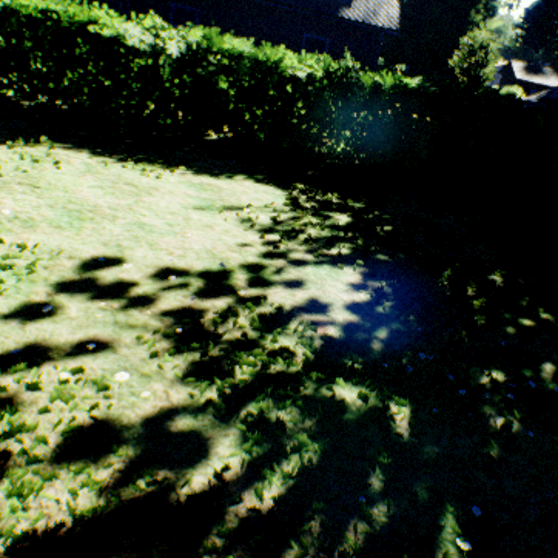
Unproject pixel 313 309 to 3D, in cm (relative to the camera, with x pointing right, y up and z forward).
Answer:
(42, -31, 563)

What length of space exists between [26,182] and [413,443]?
254 inches

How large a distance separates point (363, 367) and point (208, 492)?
1.81m

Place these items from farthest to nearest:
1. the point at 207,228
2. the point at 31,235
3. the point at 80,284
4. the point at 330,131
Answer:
1. the point at 330,131
2. the point at 207,228
3. the point at 31,235
4. the point at 80,284

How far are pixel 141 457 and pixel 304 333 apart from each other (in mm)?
2020

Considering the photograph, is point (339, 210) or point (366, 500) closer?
point (366, 500)

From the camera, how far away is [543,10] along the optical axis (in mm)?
54772

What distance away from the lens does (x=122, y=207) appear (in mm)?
7338

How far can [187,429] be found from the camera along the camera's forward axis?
3.97m

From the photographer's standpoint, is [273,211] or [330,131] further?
[330,131]

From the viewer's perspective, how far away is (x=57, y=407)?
396cm

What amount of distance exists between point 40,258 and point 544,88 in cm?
7016

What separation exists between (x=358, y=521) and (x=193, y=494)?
106 cm

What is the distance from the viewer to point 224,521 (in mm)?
3308

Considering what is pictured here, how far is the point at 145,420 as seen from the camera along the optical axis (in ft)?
13.2

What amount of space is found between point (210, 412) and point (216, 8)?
58.9 ft

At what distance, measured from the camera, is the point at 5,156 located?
335 inches

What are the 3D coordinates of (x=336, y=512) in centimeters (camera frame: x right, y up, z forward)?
(41, -150, 347)

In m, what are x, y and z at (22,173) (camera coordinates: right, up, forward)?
(-3.75, 1.64, 7.95)

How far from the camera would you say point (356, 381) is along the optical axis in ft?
15.0

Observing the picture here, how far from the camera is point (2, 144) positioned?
353 inches

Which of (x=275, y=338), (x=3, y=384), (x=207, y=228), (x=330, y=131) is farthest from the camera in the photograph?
(x=330, y=131)

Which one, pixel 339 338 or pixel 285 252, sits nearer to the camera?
pixel 339 338
